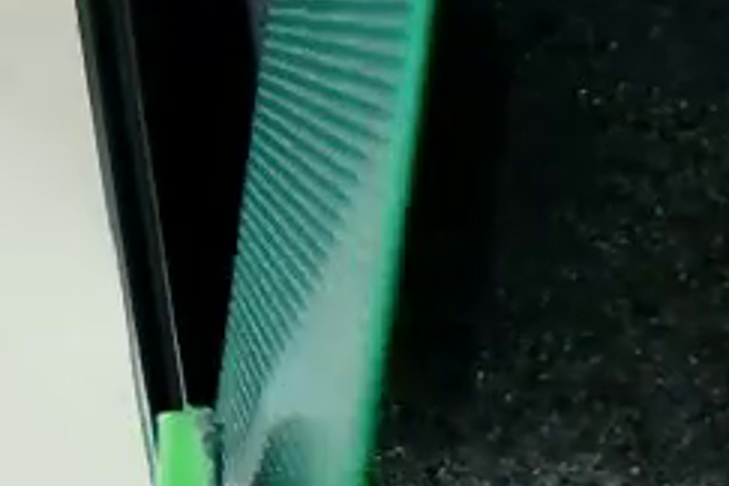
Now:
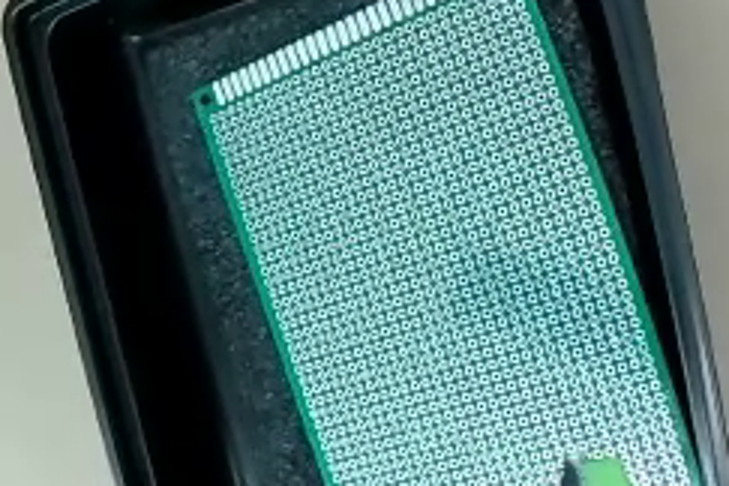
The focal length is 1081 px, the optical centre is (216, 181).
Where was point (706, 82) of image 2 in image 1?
out of view
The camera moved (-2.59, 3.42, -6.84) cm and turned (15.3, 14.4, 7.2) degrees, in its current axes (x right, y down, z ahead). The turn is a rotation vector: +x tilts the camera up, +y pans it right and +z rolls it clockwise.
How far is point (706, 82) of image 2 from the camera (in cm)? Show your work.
Same point in image 1: out of view, so can't triangulate
Estimated depth ≈ 19.5 cm
